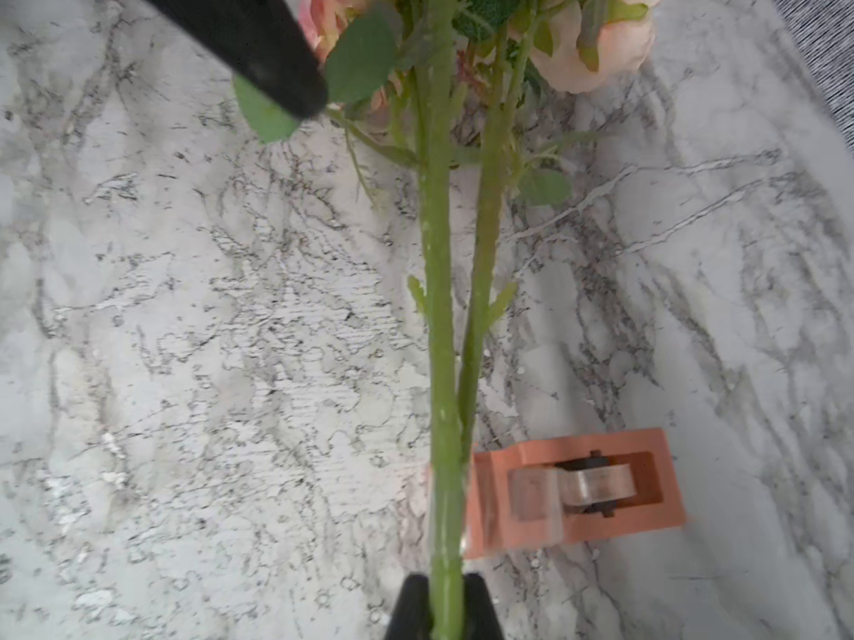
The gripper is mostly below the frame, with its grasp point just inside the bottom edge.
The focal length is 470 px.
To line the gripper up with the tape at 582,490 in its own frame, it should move 61 mm right and 65 mm down.
